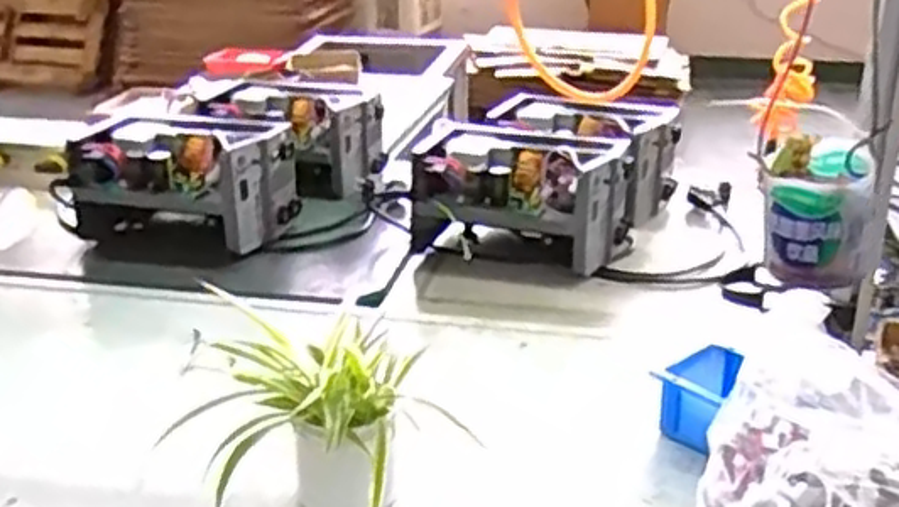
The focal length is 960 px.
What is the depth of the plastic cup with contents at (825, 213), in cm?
55.6
